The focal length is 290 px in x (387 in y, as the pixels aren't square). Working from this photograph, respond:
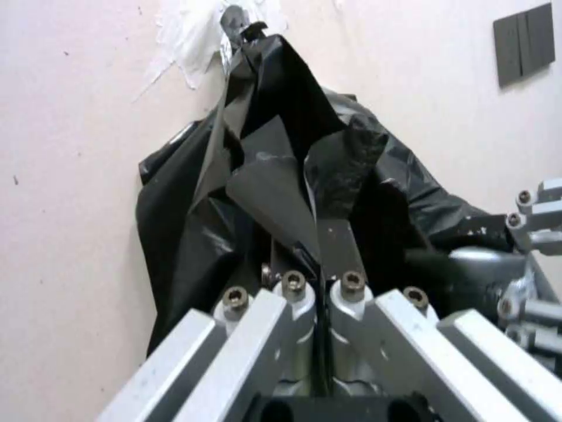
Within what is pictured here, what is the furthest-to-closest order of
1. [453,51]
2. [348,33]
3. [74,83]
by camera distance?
1. [453,51]
2. [348,33]
3. [74,83]

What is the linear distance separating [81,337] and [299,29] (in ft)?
1.098

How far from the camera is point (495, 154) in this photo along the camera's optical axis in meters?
0.514

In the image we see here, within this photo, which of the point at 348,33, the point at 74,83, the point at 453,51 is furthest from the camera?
the point at 453,51

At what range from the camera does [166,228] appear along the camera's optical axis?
26.4 cm

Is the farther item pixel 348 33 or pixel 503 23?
pixel 503 23

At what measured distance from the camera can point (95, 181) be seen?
26.6 centimetres

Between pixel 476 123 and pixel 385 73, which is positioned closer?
pixel 385 73

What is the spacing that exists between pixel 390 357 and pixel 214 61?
277mm

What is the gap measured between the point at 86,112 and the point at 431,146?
451 mm

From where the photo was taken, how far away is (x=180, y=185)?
26.2 cm

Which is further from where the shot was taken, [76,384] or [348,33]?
[348,33]

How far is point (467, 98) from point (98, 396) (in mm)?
591

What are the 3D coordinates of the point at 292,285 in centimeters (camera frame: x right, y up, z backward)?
(0.4, -2.0, -10.5)

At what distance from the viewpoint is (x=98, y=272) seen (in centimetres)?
27.5

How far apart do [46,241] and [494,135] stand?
65.4 centimetres

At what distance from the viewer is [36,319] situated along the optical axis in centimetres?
25.8

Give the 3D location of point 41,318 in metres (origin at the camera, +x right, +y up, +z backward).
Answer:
(-0.220, -0.072, -0.259)

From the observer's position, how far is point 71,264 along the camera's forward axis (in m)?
0.265

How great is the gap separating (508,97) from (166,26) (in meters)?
0.573

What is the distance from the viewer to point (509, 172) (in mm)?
537

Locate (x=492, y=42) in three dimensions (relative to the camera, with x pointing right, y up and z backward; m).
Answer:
(0.354, 0.216, -0.479)

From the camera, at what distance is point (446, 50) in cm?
43.7
